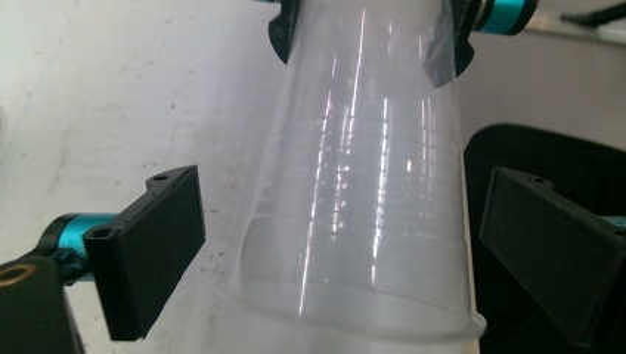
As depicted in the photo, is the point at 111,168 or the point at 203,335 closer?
the point at 203,335

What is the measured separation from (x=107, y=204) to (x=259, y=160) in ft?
0.330

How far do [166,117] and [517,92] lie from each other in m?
0.606

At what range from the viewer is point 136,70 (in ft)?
0.791

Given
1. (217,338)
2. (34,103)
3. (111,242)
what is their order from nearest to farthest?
(111,242) → (217,338) → (34,103)

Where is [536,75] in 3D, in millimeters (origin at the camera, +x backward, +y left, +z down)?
(-597, -420, -191)

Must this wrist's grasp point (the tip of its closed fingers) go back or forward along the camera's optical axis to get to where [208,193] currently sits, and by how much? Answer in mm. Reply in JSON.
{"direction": "forward", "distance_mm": 95}

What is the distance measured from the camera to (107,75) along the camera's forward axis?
23.8 centimetres

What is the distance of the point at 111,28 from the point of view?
0.254 meters

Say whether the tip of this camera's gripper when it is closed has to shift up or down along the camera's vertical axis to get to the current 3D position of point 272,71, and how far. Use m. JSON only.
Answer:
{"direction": "up", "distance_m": 0.088}

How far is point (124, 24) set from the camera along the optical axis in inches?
10.09

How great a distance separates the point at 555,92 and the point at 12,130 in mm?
759

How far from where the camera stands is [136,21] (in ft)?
0.846

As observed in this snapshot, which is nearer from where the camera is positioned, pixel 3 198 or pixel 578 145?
pixel 3 198

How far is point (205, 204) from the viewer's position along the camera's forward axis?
20.6 cm

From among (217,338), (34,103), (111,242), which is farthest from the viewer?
(34,103)

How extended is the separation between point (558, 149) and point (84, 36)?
506mm

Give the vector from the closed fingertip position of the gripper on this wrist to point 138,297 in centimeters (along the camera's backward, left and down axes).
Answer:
(4.6, 4.7, 1.8)

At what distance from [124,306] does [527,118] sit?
66.0 centimetres

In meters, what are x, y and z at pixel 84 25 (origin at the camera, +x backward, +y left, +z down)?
(-0.255, 0.183, -0.122)

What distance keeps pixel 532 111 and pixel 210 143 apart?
0.585 metres

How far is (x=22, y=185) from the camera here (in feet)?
0.679

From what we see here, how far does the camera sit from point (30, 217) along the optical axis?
0.655 ft

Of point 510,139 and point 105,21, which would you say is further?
point 510,139

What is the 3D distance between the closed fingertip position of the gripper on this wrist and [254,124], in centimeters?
13.2

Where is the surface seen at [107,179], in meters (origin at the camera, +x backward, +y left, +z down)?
(-0.210, 0.136, 0.001)

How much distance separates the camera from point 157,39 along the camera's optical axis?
0.252 m
